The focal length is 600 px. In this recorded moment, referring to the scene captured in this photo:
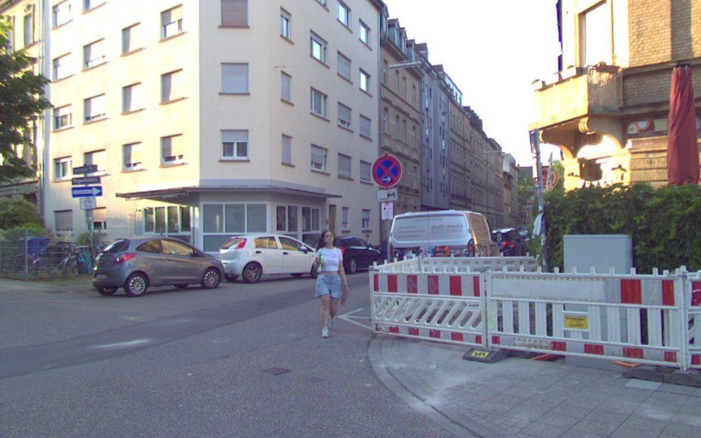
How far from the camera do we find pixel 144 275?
1512cm

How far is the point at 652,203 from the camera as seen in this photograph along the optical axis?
745 cm

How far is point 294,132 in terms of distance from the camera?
2798cm

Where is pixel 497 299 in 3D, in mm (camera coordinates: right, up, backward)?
(1770, -953, -7301)

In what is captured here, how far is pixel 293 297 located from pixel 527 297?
802 cm

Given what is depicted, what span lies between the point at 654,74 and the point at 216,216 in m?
17.3

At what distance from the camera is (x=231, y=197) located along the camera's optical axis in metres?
25.3

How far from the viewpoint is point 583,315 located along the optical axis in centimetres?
669

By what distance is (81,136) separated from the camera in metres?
31.9

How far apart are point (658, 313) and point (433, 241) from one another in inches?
213

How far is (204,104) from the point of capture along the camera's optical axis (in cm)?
2529

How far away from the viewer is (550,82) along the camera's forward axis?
49.8 ft

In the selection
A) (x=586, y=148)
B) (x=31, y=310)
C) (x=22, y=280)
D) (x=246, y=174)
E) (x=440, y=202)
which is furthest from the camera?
(x=440, y=202)

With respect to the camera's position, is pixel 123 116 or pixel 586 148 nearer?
pixel 586 148

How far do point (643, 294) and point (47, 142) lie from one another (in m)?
35.4

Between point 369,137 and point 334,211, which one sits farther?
point 369,137

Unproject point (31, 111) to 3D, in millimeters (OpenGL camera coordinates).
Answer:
(-10023, 3287, -18878)

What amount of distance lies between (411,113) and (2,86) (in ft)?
114

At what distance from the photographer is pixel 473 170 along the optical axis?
7940cm

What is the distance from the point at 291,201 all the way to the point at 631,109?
53.8 ft

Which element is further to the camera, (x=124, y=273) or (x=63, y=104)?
(x=63, y=104)

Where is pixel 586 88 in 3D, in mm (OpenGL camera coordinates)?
(5500, 2958, -14083)

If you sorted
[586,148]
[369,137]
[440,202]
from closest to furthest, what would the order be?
[586,148] → [369,137] → [440,202]
